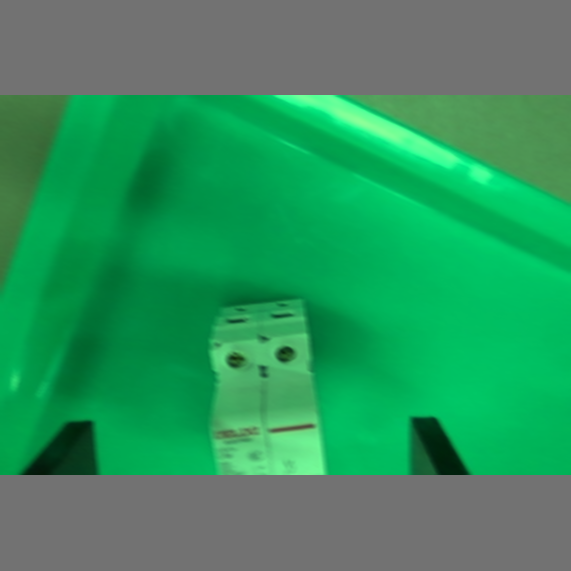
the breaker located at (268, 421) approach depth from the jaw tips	0.3 inches
